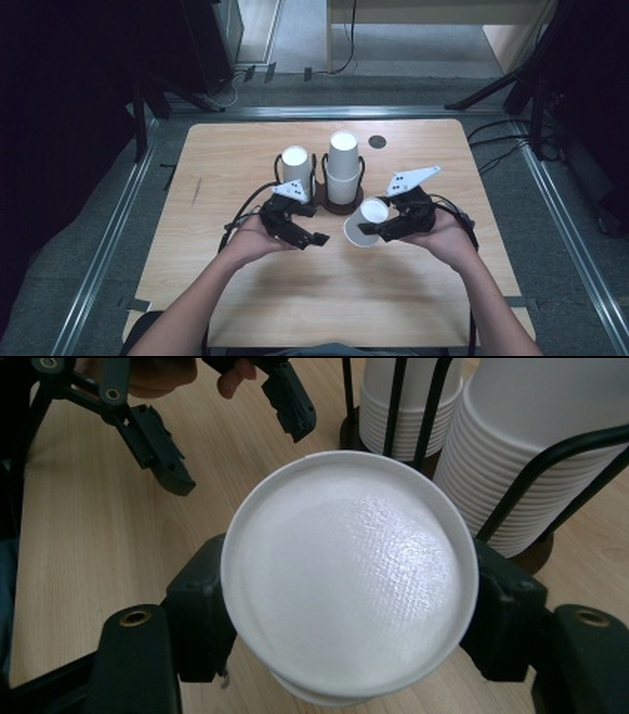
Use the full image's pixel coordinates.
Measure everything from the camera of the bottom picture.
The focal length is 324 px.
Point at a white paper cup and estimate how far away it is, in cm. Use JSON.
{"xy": [349, 581], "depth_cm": 7.5}
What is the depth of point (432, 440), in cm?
25.5
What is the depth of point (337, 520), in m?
0.080
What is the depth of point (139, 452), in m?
0.150
